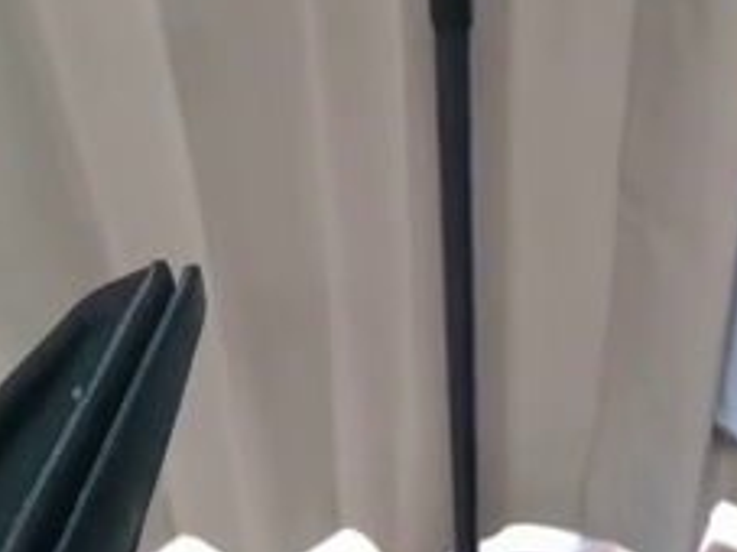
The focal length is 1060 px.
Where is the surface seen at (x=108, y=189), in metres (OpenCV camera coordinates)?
(-0.179, -0.060, 0.777)

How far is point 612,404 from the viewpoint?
89.1 cm

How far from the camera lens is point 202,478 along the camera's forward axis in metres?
0.964

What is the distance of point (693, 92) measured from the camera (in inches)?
27.00

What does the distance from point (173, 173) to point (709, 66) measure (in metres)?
0.365

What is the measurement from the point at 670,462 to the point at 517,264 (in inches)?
8.61

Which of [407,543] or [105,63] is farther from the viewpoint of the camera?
[407,543]

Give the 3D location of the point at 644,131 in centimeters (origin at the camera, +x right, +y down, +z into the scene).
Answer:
(19.7, -10.4, 73.8)

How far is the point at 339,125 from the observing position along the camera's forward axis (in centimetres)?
72.2

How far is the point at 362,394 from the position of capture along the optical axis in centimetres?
87.8

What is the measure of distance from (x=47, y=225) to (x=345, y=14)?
27.9 centimetres

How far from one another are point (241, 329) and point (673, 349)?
33.7 centimetres

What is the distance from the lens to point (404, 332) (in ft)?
2.735

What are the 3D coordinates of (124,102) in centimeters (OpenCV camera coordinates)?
(-15.6, -11.4, 72.4)

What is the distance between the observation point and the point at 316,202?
76.9 centimetres

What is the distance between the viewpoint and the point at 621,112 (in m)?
0.755

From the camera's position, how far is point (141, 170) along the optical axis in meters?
0.754

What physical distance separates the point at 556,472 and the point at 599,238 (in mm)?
270

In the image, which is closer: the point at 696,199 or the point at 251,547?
the point at 696,199

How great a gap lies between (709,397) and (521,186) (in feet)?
0.754
